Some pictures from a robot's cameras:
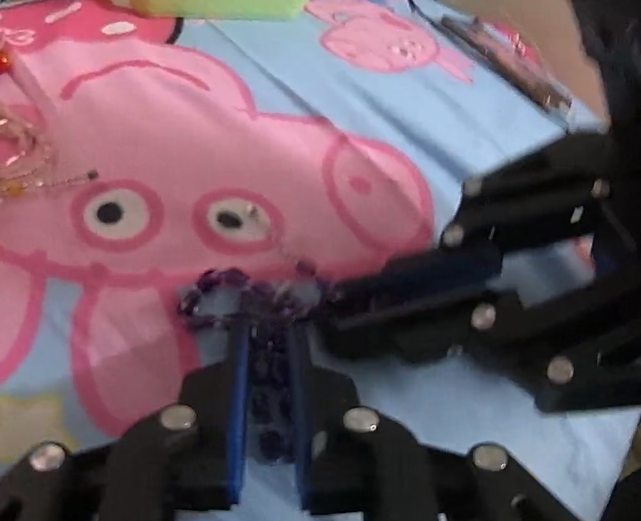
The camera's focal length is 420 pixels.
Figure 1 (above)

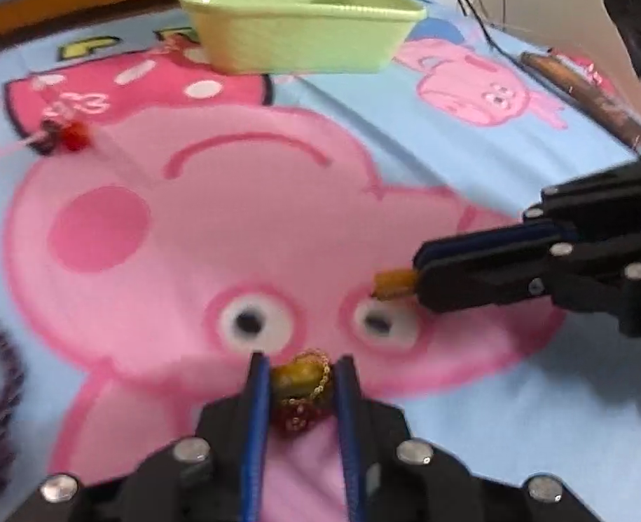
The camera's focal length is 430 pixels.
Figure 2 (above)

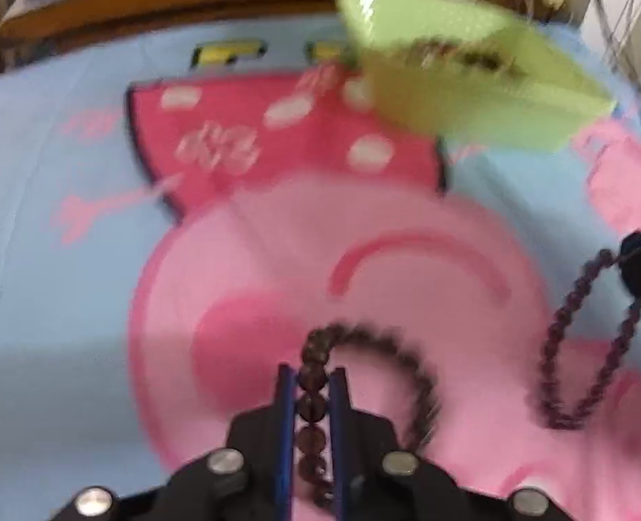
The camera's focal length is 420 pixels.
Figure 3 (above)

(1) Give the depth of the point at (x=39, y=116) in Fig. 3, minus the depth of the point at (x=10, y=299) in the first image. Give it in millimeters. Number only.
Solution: 114
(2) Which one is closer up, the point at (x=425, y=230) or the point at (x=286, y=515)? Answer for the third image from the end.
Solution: point at (x=286, y=515)
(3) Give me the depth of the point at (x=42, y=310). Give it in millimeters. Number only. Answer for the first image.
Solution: 109
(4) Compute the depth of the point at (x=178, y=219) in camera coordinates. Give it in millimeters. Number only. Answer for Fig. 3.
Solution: 178
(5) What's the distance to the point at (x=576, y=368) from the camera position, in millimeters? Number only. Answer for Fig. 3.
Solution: 156
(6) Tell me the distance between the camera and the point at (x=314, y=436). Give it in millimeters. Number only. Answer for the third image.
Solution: 115
